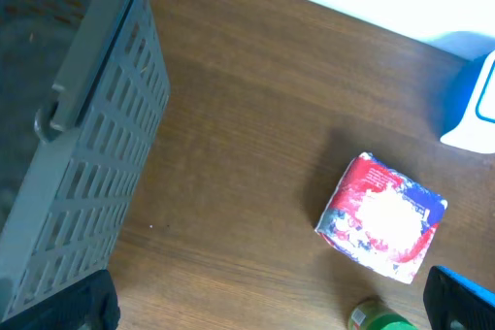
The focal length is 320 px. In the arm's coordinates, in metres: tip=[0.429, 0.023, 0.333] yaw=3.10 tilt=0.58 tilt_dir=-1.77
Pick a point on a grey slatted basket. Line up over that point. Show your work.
Grey slatted basket: at (98, 116)
Spot straight below the gripper: (247, 227)
Error right in the picture ≈ -0.106 m
Error up in the picture ≈ 0.084 m
Picture right, in the arm's axes = (cos(yaw), sin(yaw)) = (cos(3.10), sin(3.10)) = (-0.999, 0.042)
Picture up, in the arm's axes = (-sin(yaw), cos(yaw)) = (-0.042, -0.999)
Move = error right × picture right + error up × picture up = -0.106 × (-0.999, 0.042) + 0.084 × (-0.042, -0.999) = (0.102, -0.088) m
Goal = tip + move = (0.429, 0.023) + (0.102, -0.088) = (0.531, -0.065) m
Distance to move = √(0.102² + (-0.088)²) = 0.135 m
Lined up before the move (within 0.02 m)? 0.135 ≥ 0.02, so no
